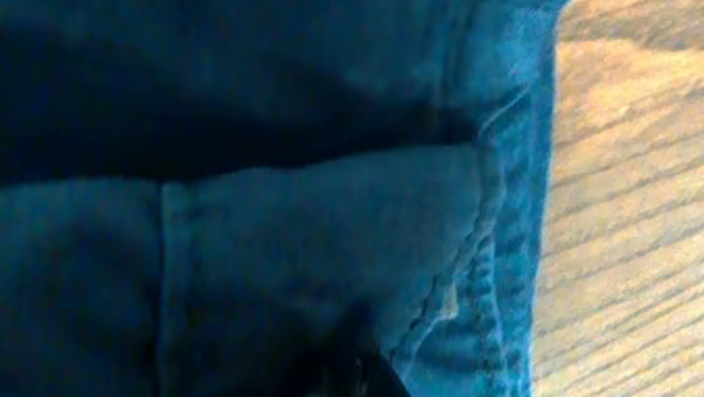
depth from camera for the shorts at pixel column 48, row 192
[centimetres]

Its depth is about 9 centimetres.

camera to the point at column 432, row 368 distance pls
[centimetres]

It's roughly 11 centimetres from the lens.

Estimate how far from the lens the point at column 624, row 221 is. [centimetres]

Close to 12 centimetres.

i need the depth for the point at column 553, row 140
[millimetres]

Close to 108 millimetres.

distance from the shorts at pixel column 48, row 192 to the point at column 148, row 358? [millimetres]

About 26 millimetres.

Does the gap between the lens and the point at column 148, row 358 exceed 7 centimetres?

yes

